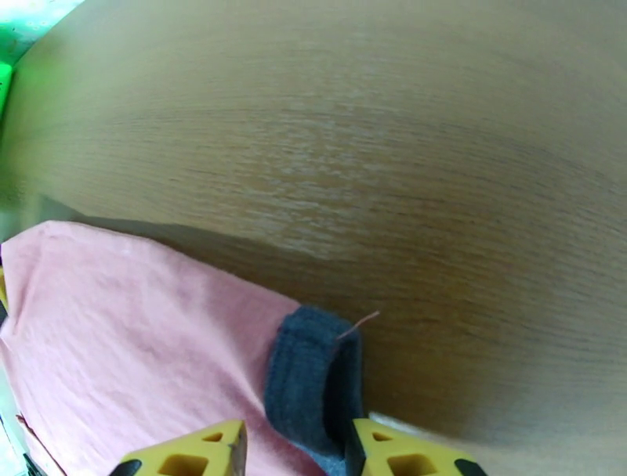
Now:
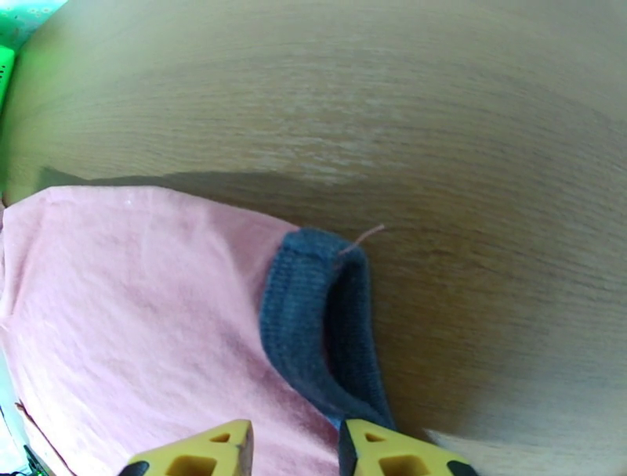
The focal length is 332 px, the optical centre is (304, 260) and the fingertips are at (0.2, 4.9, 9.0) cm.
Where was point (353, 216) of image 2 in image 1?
[348, 283]
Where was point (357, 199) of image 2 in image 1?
[352, 267]
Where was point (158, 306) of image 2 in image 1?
[160, 352]
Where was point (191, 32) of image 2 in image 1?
[187, 72]
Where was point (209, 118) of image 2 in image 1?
[206, 171]
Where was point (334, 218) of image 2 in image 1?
[329, 284]
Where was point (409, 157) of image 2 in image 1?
[404, 228]
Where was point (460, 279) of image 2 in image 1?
[447, 345]
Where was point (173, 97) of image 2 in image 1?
[169, 143]
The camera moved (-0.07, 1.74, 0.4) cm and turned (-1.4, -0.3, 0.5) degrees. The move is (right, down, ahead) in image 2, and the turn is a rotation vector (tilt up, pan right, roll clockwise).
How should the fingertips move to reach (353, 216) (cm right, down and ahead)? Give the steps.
Same point in image 1: (348, 283)
Lens distortion: small
Without the rotation = (348, 283) rotated by (1.4, 0.3, -0.5) degrees = (350, 274)
Shift in y = 274 − 216 = 58 px
Pixels from centre = 274 − 260 = 14 px
Depth = (focal length × move down − pixels from centre × move ahead) ÷ shift = (332 × 1.74 − 14 × 0.4) ÷ 58 = (577.68 − 5.6) ÷ 58 = 572.08 ÷ 58 = 9.9 cm
Right of the camera = (x − centre x) × depth ÷ focal length = (353 − 304) × 9.9 ÷ 332 = 1.5 cm
Down from the camera = (y − centre y) × depth ÷ focal length = (216 − 260) × 9.9 ÷ 332 = -1.3 cm
From the fingertips = (right, down, depth) − fingertips = (1.5, -1.3, 9.9) − (0.2, 4.9, 9.0) = (1.3, -6.2, 0.9) cm
Between the fingers? no
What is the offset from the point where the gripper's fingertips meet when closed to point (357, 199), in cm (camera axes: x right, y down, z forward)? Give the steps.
Same point in image 1: (352, 267)
Lens distortion: small
Without the rotation = (352, 267) rotated by (1.4, 0.3, -0.5) degrees = (354, 258)
Shift in y = 258 − 199 = 59 px
Pixels from centre = 258 − 260 = -2 px
Depth = (focal length × move down − pixels from centre × move ahead) ÷ shift = (332 × 1.74 − (-2) × 0.4) ÷ 59 = (577.68 − (-0.8)) ÷ 59 = 578.48 ÷ 59 = 9.8 cm
Right of the camera = (x − centre x) × depth ÷ focal length = (357 − 304) × 9.8 ÷ 332 = 1.6 cm
Down from the camera = (y − centre y) × depth ÷ focal length = (199 − 260) × 9.8 ÷ 332 = -1.8 cm
From the fingertips = (right, down, depth) − fingertips = (1.6, -1.8, 9.8) − (0.2, 4.9, 9.0) = (1.4, -6.7, 0.8) cm
Between the fingers? no
